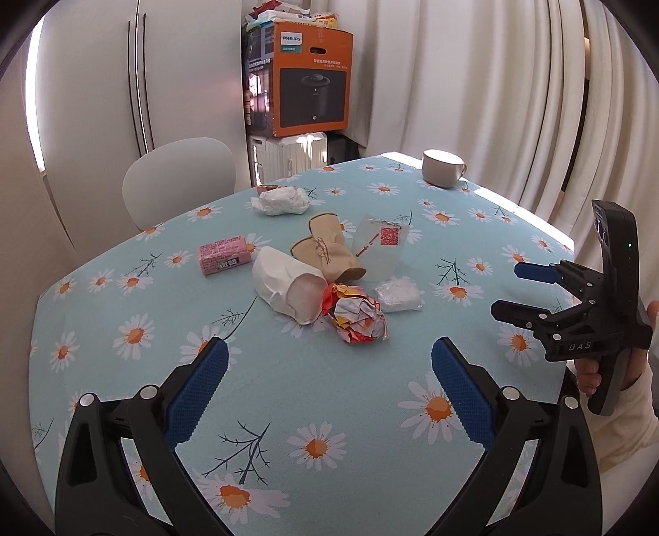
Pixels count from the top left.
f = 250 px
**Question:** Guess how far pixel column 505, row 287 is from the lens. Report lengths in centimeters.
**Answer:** Depth: 28.3 centimeters.

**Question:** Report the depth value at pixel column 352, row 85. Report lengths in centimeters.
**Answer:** 105.0 centimeters, roughly.

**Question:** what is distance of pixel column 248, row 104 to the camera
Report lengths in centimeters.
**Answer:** The camera is 97.8 centimeters from pixel column 248, row 104.

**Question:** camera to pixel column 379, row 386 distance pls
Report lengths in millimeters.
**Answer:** Pixel column 379, row 386 sits about 192 millimeters away.

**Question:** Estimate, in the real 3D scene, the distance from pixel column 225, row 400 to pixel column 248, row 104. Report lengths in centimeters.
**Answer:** Close to 122.6 centimeters.

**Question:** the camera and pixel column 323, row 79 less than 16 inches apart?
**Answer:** no

